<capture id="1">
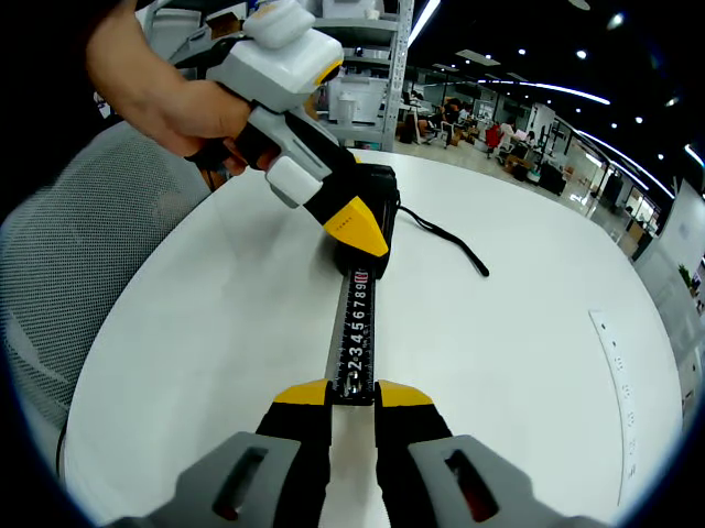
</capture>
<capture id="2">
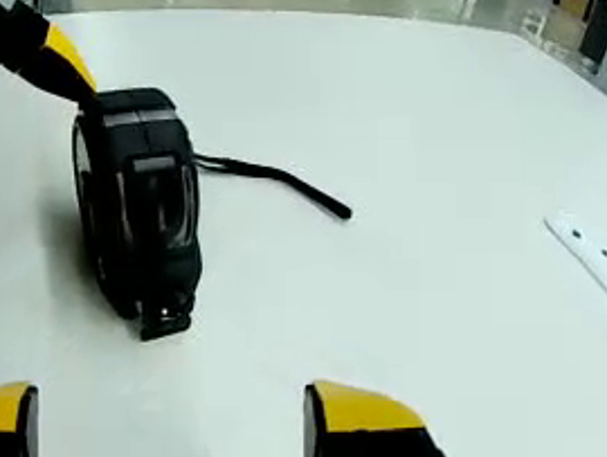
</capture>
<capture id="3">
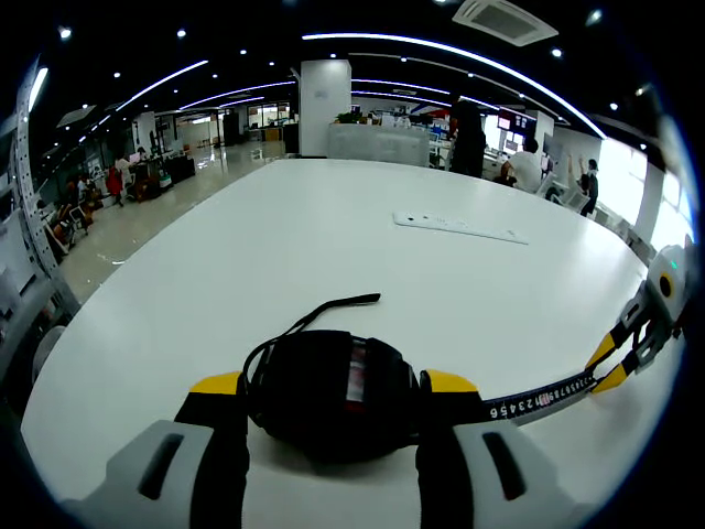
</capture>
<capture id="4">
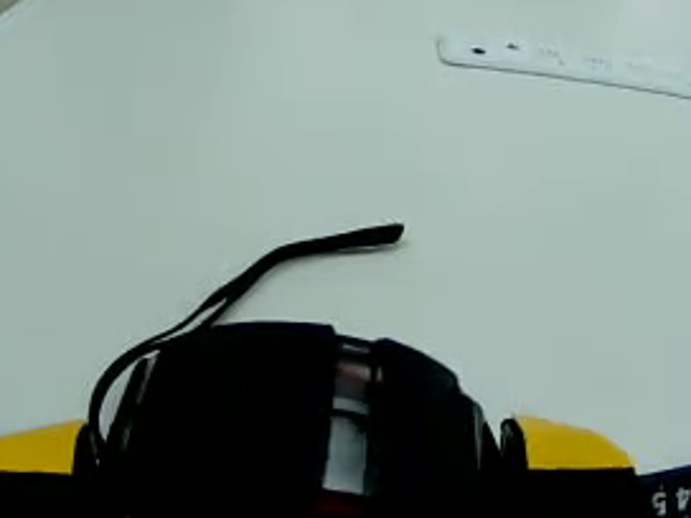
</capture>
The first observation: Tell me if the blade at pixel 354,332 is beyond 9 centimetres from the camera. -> yes
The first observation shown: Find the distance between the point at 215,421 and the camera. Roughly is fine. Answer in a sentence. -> Seen from the camera, the point at 215,421 lies at a depth of 11 centimetres.
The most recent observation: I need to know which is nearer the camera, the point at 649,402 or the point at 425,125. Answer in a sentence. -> When the point at 649,402 and the point at 425,125 are compared by distance to the camera, the closer is the point at 649,402.
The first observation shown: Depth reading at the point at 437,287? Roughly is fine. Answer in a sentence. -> The z-distance from the camera to the point at 437,287 is 21 centimetres.
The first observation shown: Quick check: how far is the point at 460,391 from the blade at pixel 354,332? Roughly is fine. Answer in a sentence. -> Measured in 3D, the distance from the point at 460,391 to the blade at pixel 354,332 is 9 centimetres.
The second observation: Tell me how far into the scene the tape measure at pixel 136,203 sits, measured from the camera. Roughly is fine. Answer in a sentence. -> Along the camera's viewing axis, the tape measure at pixel 136,203 is 18 centimetres out.
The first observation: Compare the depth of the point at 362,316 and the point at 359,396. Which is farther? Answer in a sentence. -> Between the point at 362,316 and the point at 359,396, the one lying at greater depth is the point at 362,316.
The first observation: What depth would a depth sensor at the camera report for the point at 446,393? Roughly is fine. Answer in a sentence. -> The point at 446,393 lies at roughly 14 centimetres from the camera.
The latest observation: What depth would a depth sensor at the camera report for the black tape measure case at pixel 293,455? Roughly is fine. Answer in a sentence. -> The distance from the camera to the black tape measure case at pixel 293,455 comes out to 9 centimetres.
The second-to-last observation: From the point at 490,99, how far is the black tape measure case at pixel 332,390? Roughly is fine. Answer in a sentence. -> The straight-line distance between the point at 490,99 and the black tape measure case at pixel 332,390 is 724 centimetres.
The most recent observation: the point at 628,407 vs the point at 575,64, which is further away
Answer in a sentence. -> Between the point at 628,407 and the point at 575,64, the more distant from the lens is the point at 575,64.
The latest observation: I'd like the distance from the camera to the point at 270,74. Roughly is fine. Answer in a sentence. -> Looking through the camera, the point at 270,74 is about 36 centimetres away.
